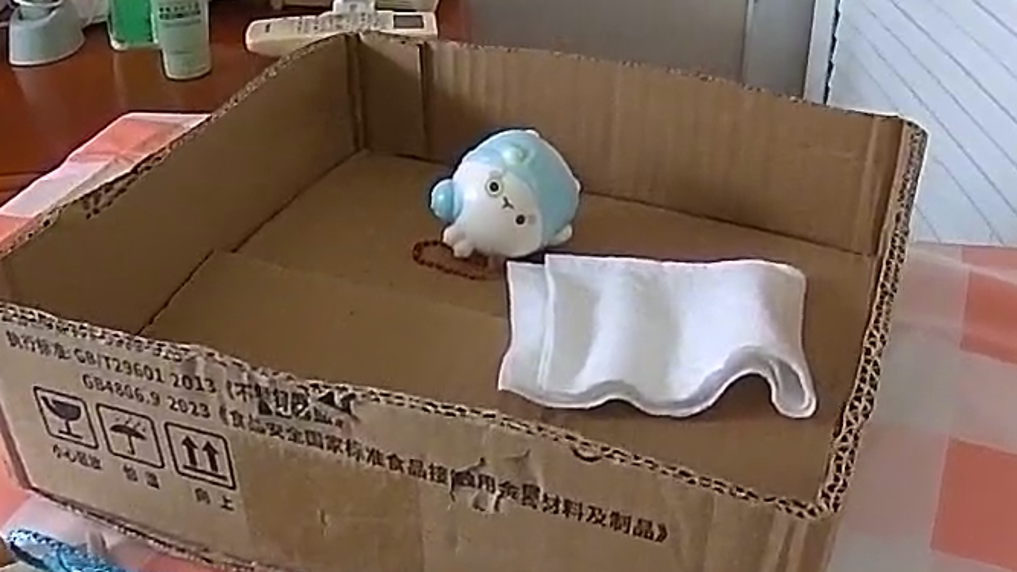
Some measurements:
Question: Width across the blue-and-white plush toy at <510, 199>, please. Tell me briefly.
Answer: Close to 5.2 cm.

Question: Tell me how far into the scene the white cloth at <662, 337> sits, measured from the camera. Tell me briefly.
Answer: About 36.7 cm from the camera.

